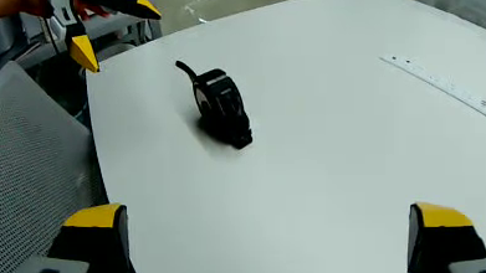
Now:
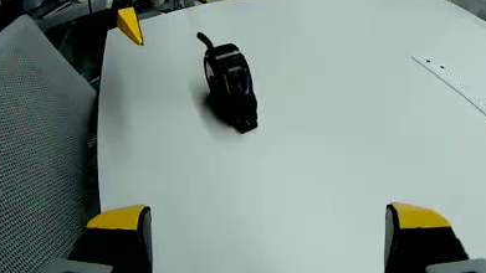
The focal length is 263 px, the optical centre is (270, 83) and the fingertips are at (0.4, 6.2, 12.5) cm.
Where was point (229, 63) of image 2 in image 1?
[220, 87]
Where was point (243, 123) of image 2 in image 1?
[239, 140]
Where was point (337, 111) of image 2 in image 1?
[321, 117]
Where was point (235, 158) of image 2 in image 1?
[235, 174]
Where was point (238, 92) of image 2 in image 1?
[232, 113]
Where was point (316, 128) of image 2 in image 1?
[305, 135]
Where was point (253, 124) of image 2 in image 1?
[249, 140]
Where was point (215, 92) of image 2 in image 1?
[208, 115]
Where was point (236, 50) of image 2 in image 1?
[223, 74]
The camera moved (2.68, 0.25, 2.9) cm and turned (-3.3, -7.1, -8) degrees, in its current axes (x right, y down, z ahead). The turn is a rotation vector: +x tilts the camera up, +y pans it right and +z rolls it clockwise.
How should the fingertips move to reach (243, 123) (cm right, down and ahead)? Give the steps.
Same point in image 1: (239, 140)
Lens distortion: small
With the camera's turn undone = (239, 140) rotated by (3.3, 7.1, 8) degrees = (265, 121)
Shift in x = 265 - 243 = 22 px
Pixels from centre = 265 - 270 = -5 px
Depth = (focal length × move right - pixels from centre × move ahead) / shift = (263 × 2.68 - (-5) × 2.9) / 22 = (704.84 - (-14.5)) / 22 = 719.34 / 22 = 32.7 cm
Right of the camera = (x - centre x) × depth / focal length = (243 - 270) × 32.7 / 263 = -3.4 cm
Down from the camera = (y - centre y) × depth / focal length = (123 - 83) × 32.7 / 263 = 5.0 cm
From the fingertips = (right, down, depth) - fingertips = (-3.4, 5.0, 32.7) - (0.4, 6.2, 12.5) = (-3.8, -1.2, 20.2) cm
Would the fingertips close on that exact spot? no
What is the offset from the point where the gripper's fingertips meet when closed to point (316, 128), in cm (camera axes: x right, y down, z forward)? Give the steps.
Same point in image 1: (305, 135)
Lens distortion: small
With the camera's turn undone = (305, 135) rotated by (3.3, 7.1, 8) degrees = (332, 127)
Shift in x = 332 - 316 = 16 px
Pixels from centre = 332 - 270 = 62 px
Depth = (focal length × move right - pixels from centre × move ahead) / shift = (263 × 2.68 - 62 × 2.9) / 16 = (704.84 - 179.8) / 16 = 525.04 / 16 = 32.8 cm
Right of the camera = (x - centre x) × depth / focal length = (316 - 270) × 32.8 / 263 = 5.7 cm
Down from the camera = (y - centre y) × depth / focal length = (128 - 83) × 32.8 / 263 = 5.6 cm
From the fingertips = (right, down, depth) - fingertips = (5.7, 5.6, 32.8) - (0.4, 6.2, 12.5) = (5.3, -0.6, 20.3) cm
Would the fingertips close on that exact spot? no
